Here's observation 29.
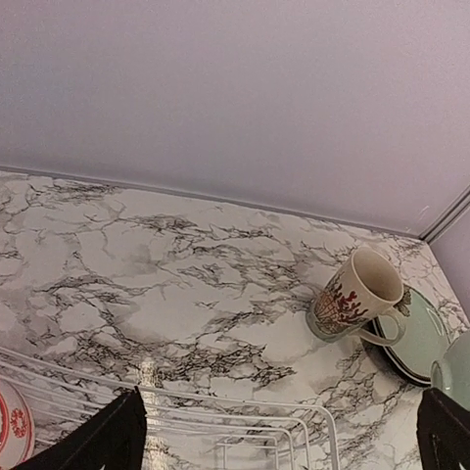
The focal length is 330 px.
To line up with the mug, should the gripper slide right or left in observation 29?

right

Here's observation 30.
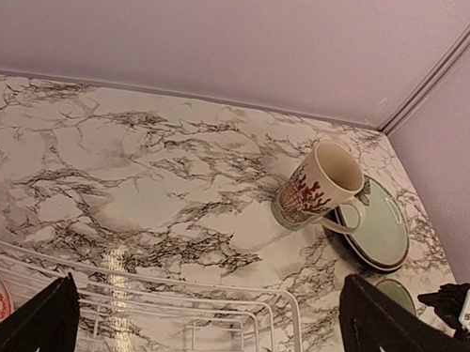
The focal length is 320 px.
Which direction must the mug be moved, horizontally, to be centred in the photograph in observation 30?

left

